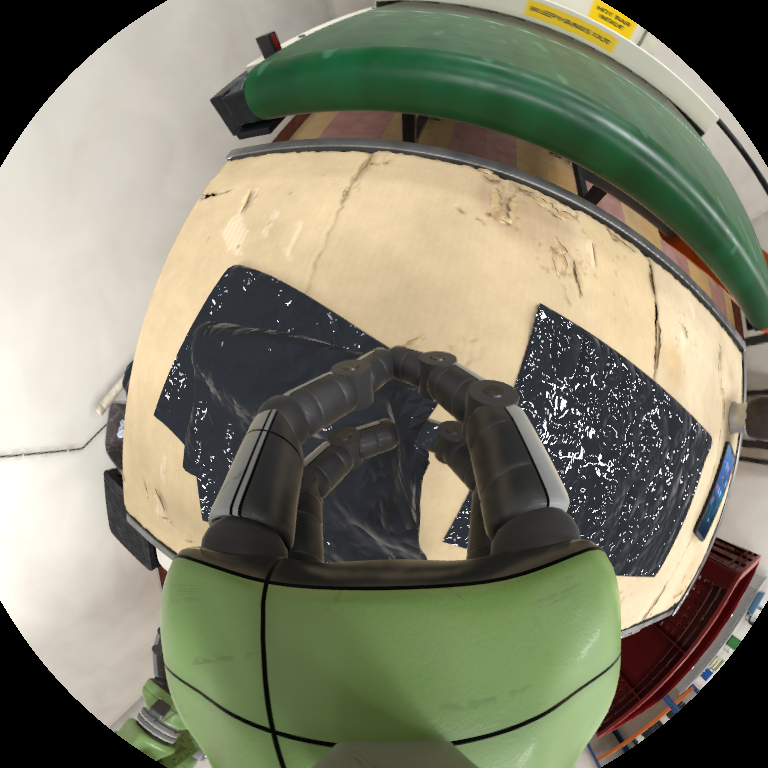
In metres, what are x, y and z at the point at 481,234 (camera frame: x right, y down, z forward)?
(0.091, -0.139, 0.209)

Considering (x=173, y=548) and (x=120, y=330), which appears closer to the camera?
(x=173, y=548)

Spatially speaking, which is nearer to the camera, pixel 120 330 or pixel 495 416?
pixel 495 416

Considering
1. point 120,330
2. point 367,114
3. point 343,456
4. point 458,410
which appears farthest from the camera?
point 367,114

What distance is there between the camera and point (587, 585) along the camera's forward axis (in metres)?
0.02

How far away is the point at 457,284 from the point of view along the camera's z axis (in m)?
0.21

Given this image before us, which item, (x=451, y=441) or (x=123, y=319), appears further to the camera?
(x=123, y=319)

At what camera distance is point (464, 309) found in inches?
8.15

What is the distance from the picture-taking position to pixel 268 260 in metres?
0.22

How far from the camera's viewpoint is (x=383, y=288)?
21.3cm

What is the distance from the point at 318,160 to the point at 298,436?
321mm

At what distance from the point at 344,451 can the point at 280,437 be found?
54 millimetres

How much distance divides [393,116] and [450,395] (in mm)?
1995

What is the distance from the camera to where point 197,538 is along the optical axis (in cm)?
21.2

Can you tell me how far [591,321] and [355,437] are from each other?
0.24 metres

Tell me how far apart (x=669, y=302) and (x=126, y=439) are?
734mm

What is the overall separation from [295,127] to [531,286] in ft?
6.51

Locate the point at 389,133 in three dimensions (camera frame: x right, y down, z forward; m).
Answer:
(0.033, -1.483, 1.077)

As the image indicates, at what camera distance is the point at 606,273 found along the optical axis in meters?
0.20

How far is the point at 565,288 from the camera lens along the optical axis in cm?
20.1

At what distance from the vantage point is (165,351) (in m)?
0.23

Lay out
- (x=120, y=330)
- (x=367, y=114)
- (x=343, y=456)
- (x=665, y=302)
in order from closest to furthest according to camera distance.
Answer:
(x=343, y=456), (x=665, y=302), (x=120, y=330), (x=367, y=114)

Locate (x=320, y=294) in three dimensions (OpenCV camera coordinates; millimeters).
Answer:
(-55, -77, 216)
